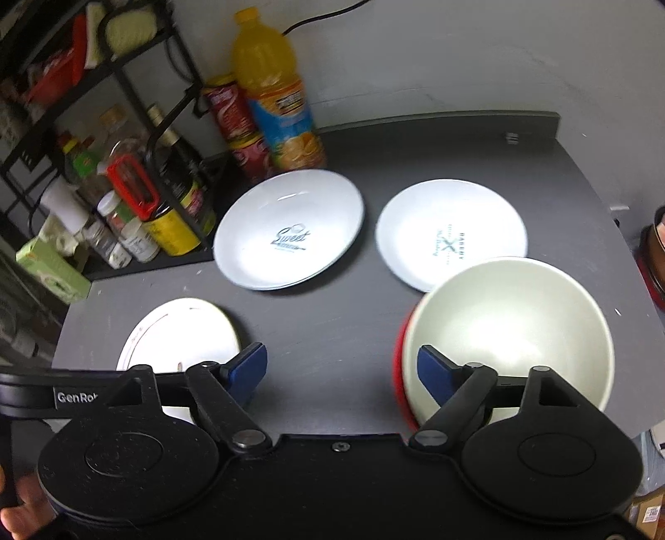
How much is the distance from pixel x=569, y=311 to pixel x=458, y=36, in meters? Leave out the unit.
0.386
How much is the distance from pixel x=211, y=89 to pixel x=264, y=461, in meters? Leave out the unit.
0.434
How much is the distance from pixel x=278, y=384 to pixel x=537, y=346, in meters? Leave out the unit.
0.247
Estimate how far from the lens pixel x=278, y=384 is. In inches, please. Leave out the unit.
11.6
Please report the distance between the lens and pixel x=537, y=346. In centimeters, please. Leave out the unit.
21.4
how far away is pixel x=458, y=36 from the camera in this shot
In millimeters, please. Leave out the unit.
316
